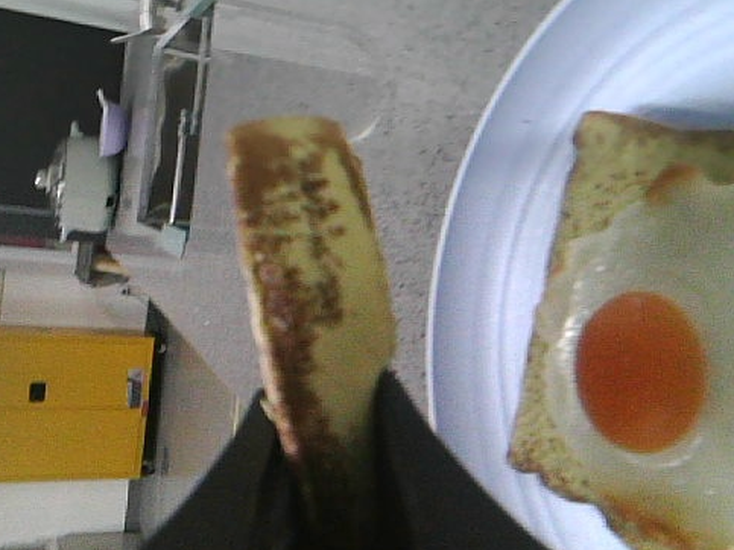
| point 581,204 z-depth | 9 in |
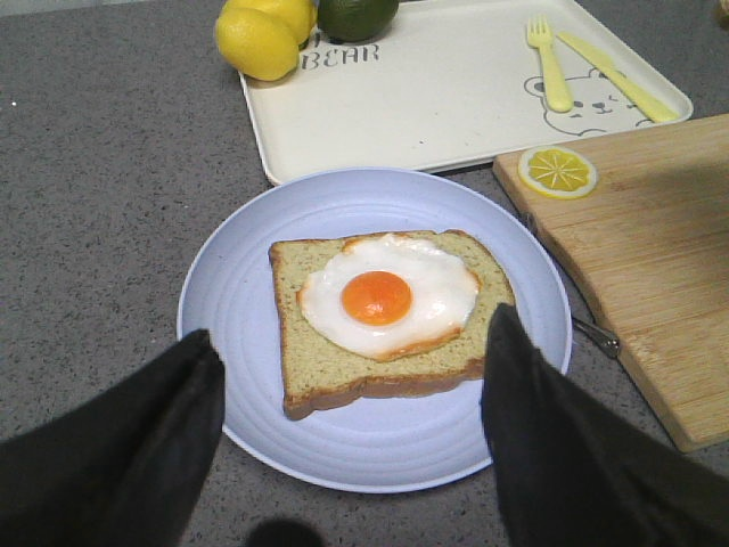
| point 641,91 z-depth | 20 in |
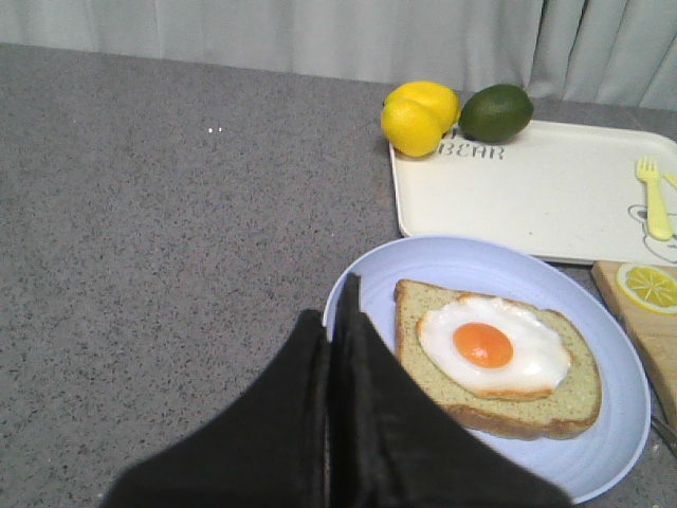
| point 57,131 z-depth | 23 in |
